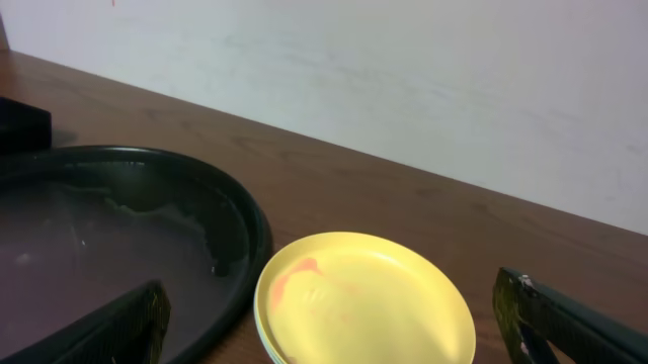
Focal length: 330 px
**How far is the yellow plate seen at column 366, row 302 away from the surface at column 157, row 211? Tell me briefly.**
Around 10 inches.

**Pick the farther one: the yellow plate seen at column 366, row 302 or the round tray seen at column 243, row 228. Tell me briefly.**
The round tray is further away.

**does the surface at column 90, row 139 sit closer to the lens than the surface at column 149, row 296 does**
No

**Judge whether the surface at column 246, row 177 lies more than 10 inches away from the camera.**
Yes

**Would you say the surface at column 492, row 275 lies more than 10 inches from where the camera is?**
Yes

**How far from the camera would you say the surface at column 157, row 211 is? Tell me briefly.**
It's about 15 inches away.

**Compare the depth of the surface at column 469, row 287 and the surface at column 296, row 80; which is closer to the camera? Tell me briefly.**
The surface at column 469, row 287 is nearer.

